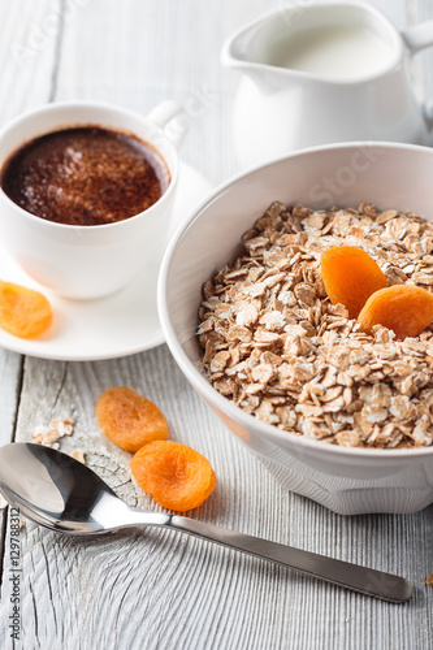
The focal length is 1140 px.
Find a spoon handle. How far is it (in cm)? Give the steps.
Location: (301, 559)
Endpoints: (165, 520), (410, 593)
Size in pixels = √((410 − 165)² + (593 − 520)²) = 256 px
Physical size ≈ 10.9 cm
Depth = focal length × physical size ÷ size in pixels = 1140 × 10.9 ÷ 256 = 48.5 cm
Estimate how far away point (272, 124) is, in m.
0.598
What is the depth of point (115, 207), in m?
0.564
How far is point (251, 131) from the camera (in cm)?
61.0
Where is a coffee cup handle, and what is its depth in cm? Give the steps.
Location: (170, 121)
Endpoints: (159, 104), (183, 139)
Size in pixels = √((183 − 159)² + (139 − 104)²) = 42 px
Physical size ≈ 2.3 cm
Depth = focal length × physical size ÷ size in pixels = 1140 × 2.3 ÷ 42 = 62.4 cm
